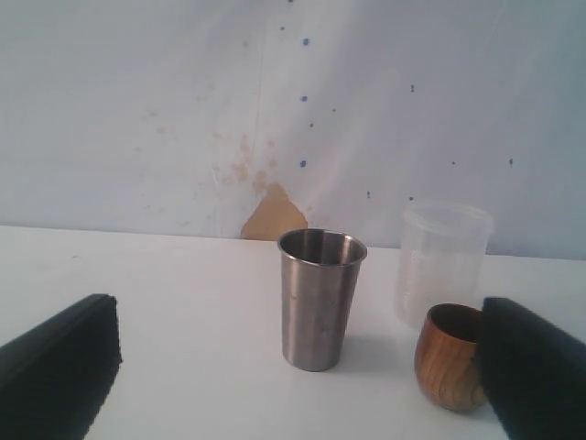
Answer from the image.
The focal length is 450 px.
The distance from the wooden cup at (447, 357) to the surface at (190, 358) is 9.6 in.
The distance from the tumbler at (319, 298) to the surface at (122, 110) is 18.1 in.
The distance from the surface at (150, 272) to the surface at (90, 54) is 13.1 in.
